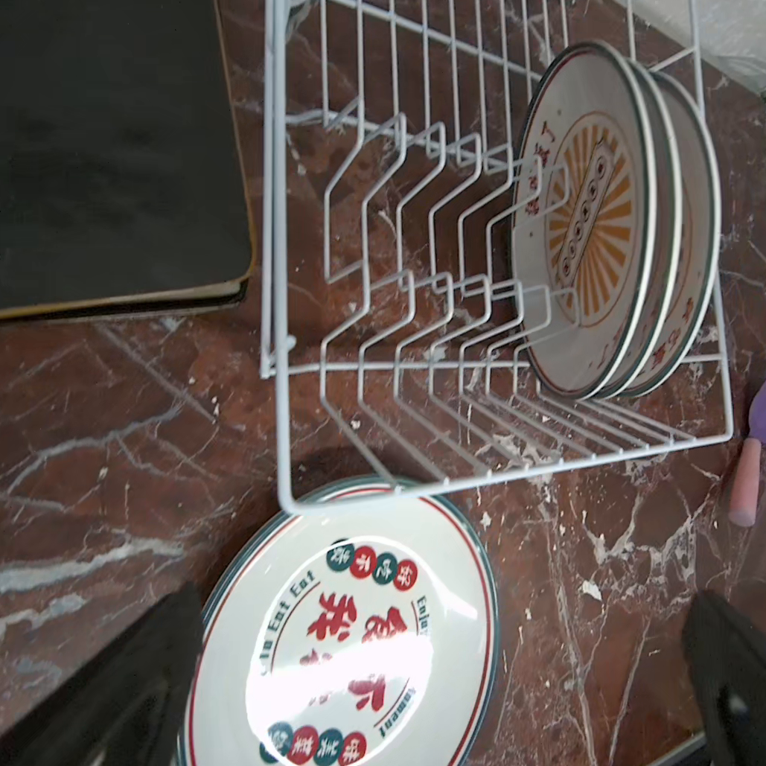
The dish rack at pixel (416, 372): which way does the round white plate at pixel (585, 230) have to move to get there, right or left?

Left.

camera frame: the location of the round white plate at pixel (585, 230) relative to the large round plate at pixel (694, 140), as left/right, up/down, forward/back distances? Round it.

Left by 4 centimeters, down by 3 centimeters, forward by 5 centimeters.

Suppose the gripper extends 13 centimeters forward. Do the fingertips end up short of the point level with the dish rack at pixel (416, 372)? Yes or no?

Yes.

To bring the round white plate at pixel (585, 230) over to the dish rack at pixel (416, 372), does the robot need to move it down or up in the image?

Down.

